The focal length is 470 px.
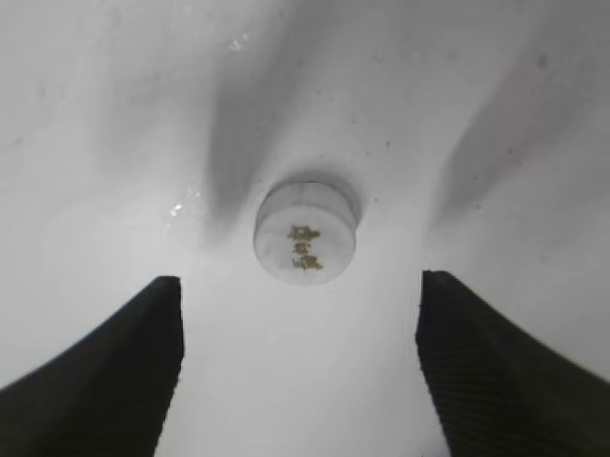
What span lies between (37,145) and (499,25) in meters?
0.119

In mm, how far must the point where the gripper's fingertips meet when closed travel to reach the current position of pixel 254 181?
37

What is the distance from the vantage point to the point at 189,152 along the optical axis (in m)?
0.126

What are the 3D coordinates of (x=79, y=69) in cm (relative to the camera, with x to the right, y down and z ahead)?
(-5.5, -3.4, 11.5)

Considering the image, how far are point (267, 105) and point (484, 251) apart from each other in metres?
0.076

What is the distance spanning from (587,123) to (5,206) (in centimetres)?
16.0

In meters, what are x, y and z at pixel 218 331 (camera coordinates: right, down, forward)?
(-0.031, 0.042, 0.164)

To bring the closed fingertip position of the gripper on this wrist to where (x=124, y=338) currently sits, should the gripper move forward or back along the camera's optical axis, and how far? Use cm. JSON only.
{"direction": "back", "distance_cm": 3.5}

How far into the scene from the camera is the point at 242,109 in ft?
0.386

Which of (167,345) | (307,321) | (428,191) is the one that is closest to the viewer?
(167,345)

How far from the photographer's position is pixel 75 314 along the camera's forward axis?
0.536ft

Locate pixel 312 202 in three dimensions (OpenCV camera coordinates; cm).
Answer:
(0.1, -0.2, 13.0)

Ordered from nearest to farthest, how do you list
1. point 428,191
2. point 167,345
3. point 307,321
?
point 167,345 < point 428,191 < point 307,321

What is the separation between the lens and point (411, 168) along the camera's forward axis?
124 millimetres

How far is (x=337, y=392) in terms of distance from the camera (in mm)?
177

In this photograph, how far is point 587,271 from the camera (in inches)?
5.47

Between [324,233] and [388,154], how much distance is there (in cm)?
2.9

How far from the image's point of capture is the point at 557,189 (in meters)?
0.125

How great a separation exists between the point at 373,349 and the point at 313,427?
5.2cm

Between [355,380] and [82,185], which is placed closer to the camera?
[82,185]

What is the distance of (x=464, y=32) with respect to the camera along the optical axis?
10.4 centimetres

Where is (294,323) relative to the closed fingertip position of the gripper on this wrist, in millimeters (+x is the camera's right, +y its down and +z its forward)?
(-3, 13, 38)

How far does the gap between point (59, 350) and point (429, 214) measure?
0.142 m

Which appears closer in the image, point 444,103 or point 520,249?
point 444,103

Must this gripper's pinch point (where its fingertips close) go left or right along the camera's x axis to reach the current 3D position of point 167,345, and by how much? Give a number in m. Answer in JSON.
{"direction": "left", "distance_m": 0.030}

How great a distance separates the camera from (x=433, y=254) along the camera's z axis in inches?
5.48

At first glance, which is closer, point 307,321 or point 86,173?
point 86,173
